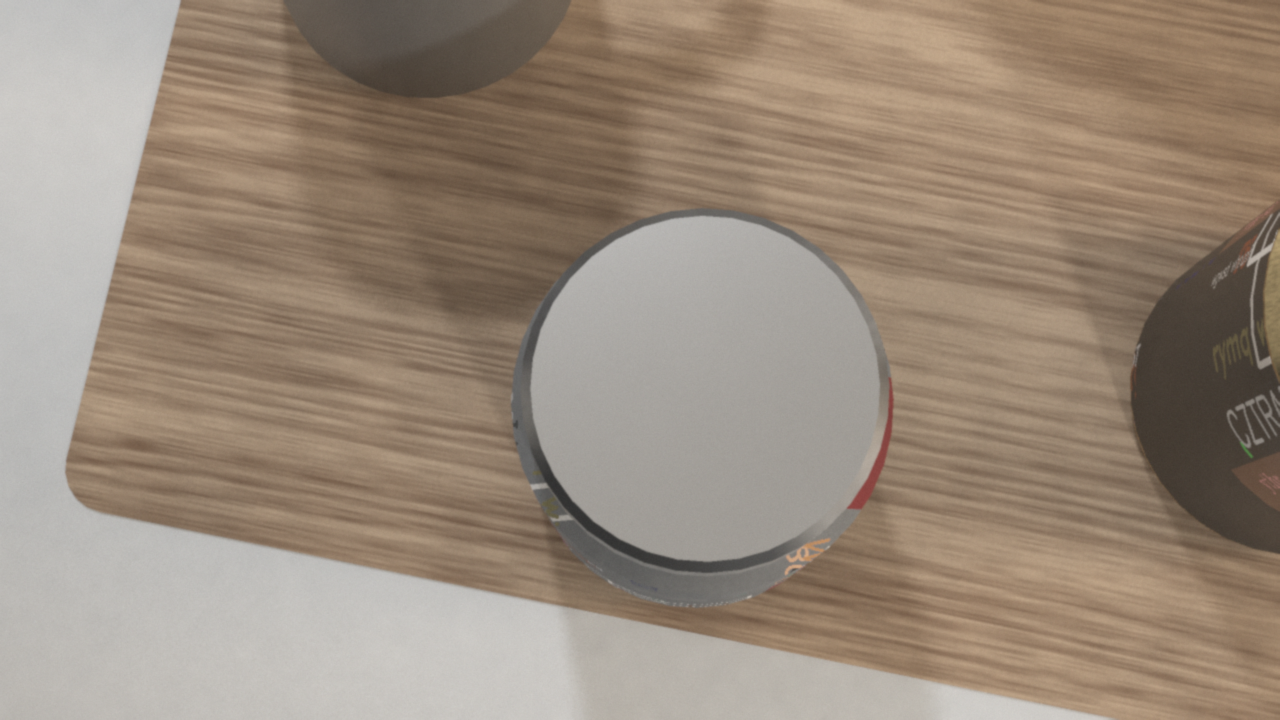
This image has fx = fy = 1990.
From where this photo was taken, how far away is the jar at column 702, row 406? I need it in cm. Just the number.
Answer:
36.9
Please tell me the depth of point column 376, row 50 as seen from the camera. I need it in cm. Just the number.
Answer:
44.3
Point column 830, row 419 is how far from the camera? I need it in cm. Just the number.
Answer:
36.8
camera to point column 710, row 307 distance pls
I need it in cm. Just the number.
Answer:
37.2
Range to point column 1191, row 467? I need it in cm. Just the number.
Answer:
42.9
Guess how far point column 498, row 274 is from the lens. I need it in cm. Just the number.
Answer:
46.9
